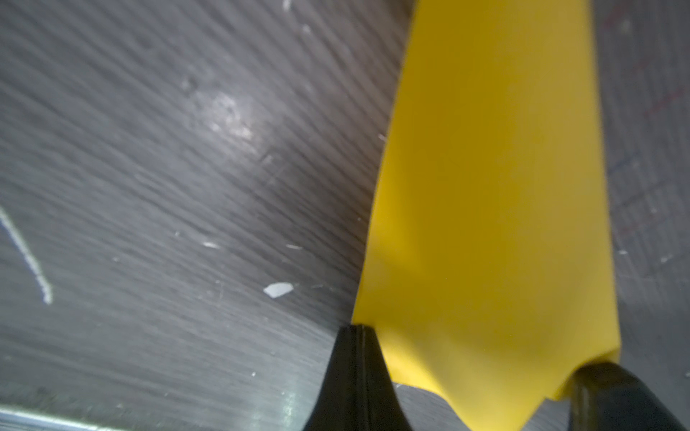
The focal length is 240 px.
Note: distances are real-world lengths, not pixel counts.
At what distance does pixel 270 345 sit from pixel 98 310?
0.057m

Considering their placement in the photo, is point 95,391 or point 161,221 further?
point 95,391

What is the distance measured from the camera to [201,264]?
72 mm

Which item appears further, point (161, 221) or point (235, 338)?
point (235, 338)

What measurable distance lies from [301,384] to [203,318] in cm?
5.9

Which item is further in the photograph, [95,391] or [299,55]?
[95,391]

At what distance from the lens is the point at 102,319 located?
82mm

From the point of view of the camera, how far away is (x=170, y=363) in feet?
0.322

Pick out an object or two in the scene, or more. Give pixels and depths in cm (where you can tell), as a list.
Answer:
- grey wood-grain bench (149,167): 5.5 cm
- yellow paper (486,223)
- white chip (277,290): 8.0 cm

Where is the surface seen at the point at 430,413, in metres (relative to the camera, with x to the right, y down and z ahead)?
(0.047, 0.114, 0.142)

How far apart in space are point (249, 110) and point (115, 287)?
0.070m

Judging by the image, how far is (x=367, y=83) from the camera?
4.9 cm

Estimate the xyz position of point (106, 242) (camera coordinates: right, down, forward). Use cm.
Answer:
(-6.6, 0.9, 6.5)

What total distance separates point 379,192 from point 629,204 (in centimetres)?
7.4

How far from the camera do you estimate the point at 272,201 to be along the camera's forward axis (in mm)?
62

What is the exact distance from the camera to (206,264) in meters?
0.072

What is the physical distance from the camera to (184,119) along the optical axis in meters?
0.050

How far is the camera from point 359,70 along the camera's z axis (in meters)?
0.048
